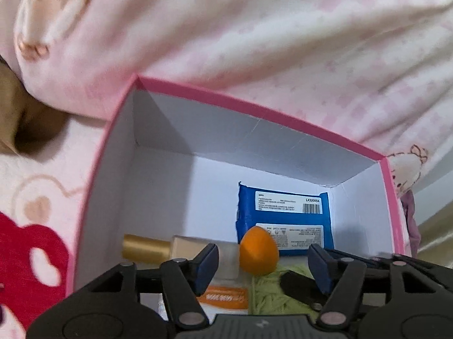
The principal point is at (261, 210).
Express the location of the green yarn ball relative to the camera as a 3D vector in inches, with the axes being x forward, y left, z up.
(8.1, -0.5, -3.7)
Express the location of the orange-labelled packet relative to the camera as a 3D vector in inches, with the axes being x forward, y left, z up.
(8.1, 1.3, -3.8)
Relative to the camera, what is the 3D location of the orange egg-shaped sponge? Give three values in inches along the axes x forward, y left, z up.
(8.8, 0.0, -2.3)
Determine the vector, in inches, from the camera's origin to the blue wipes pack, with components along x forward, y left, z up.
(11.2, -1.2, -1.1)
Relative to the camera, where is the gold-capped bottle? Axes are x forward, y left, z up; units are inches.
(7.8, 3.8, -2.0)
